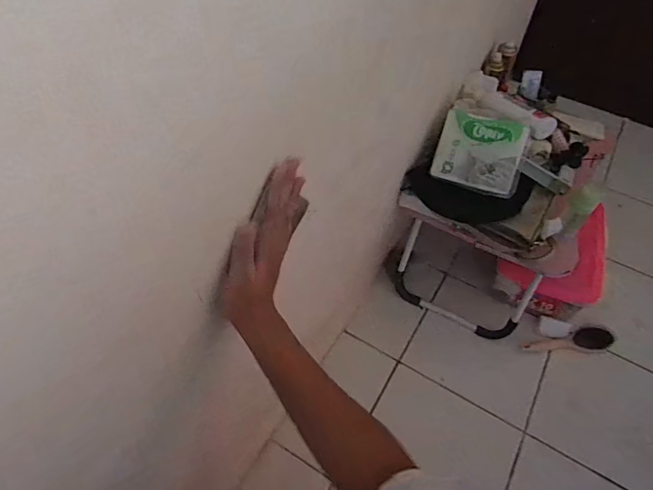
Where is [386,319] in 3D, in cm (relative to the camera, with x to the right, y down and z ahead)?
(14.7, 18.3, 111.1)

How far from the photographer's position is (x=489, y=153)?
0.923 meters

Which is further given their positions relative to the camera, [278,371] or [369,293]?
[369,293]

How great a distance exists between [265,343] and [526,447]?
0.783 meters

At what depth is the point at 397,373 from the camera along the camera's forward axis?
1.073 m

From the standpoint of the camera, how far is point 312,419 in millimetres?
482

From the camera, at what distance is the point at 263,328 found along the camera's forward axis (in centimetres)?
48.3

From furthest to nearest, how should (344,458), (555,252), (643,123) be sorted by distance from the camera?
(643,123), (555,252), (344,458)

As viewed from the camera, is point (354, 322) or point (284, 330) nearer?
point (284, 330)

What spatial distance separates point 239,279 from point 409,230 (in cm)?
76.1

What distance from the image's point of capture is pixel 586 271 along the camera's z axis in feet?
3.449

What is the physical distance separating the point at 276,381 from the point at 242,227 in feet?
0.564

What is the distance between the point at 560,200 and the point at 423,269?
0.422 meters

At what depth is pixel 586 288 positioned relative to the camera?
107.4 centimetres

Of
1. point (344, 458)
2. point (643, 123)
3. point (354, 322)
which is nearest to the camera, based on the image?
point (344, 458)

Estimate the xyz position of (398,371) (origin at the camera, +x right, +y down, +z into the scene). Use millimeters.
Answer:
(171, 299, 1075)

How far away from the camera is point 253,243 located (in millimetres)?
459

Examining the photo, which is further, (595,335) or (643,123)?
(643,123)

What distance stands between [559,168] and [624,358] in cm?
51.7

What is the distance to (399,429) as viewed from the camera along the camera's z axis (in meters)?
1.054

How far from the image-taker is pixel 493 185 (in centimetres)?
94.7

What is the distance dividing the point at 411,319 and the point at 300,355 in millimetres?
701

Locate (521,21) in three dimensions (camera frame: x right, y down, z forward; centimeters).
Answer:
(73.8, -84.7, 171.6)
